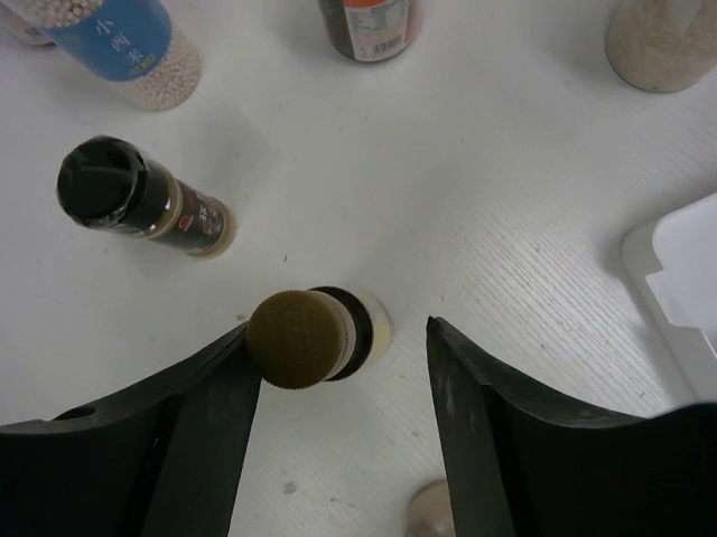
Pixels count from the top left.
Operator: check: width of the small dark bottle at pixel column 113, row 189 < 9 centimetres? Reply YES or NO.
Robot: YES.
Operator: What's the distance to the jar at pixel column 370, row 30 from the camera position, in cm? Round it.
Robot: About 25 centimetres.
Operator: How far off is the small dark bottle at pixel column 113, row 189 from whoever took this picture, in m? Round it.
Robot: About 0.18 metres.
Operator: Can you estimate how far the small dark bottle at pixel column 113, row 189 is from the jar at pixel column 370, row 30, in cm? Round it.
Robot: About 17 centimetres.
